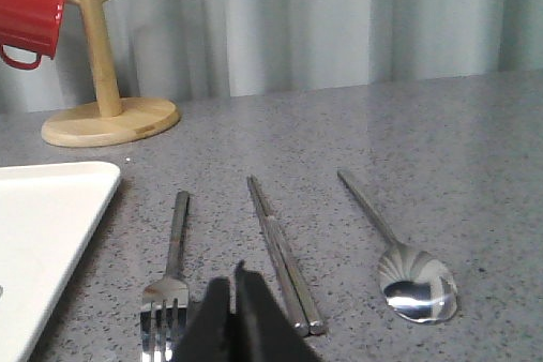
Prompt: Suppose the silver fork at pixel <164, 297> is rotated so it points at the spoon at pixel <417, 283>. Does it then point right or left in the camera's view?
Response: right

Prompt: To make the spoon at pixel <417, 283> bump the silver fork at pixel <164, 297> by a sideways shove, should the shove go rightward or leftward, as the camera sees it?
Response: leftward

